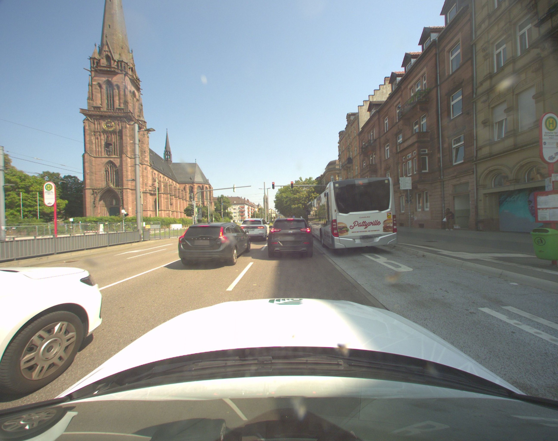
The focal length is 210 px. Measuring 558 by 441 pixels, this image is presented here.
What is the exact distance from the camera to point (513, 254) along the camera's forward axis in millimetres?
6526

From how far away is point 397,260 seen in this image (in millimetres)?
6900

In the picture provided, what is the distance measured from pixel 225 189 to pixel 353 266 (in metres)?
22.4

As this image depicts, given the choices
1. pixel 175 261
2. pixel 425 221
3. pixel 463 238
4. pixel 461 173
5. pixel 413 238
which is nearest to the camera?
pixel 175 261

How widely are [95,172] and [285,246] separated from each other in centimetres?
7345

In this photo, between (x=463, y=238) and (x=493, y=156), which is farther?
(x=493, y=156)

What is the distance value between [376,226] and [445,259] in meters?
2.39

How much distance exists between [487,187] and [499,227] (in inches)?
107

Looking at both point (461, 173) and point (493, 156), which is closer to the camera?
point (493, 156)

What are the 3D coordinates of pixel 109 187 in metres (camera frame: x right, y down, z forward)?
(-47.86, -8.55, 57.54)

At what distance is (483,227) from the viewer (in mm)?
14057

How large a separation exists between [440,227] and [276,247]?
54.8 feet

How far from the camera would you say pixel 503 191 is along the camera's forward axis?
44.6 ft

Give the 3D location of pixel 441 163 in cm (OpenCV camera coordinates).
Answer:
(1333, -464, 1758)

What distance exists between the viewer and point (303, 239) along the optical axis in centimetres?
795

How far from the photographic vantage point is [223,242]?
6.71 m

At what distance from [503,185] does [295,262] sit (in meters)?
15.4

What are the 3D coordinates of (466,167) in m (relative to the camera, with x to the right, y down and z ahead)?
(13.47, -3.75, 15.28)

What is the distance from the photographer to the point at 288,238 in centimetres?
795

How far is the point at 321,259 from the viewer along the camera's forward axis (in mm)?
8049

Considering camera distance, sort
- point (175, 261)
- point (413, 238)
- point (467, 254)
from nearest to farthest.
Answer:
point (467, 254)
point (175, 261)
point (413, 238)

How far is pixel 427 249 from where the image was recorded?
7.85m
